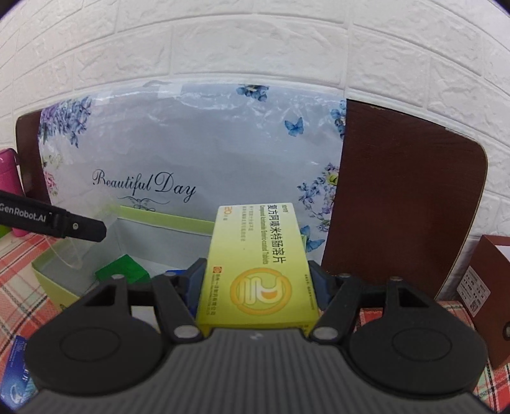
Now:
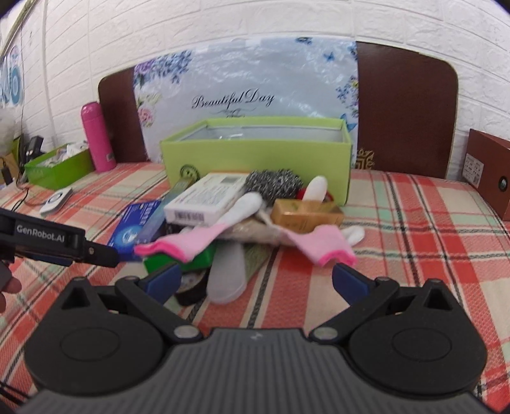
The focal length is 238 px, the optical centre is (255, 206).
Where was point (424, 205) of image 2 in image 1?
hidden
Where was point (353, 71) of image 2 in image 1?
[333, 156]
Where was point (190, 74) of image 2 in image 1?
[89, 135]
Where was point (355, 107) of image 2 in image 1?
[327, 217]
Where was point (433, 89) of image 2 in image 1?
[453, 188]
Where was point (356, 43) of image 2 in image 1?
[346, 103]
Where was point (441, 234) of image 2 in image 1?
out of view
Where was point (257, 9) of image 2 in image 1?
[187, 31]
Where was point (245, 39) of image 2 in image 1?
[162, 84]
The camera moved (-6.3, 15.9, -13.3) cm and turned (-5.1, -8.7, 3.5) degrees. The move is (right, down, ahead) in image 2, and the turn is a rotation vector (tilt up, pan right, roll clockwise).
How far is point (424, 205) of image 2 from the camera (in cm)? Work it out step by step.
In image 1: hidden, so can't triangulate
Depth by eye ≈ 28.6 cm
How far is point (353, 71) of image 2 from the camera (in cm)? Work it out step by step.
In image 1: (333, 156)
Lens distortion: too large to triangulate
Depth by eye ≈ 33.8 cm
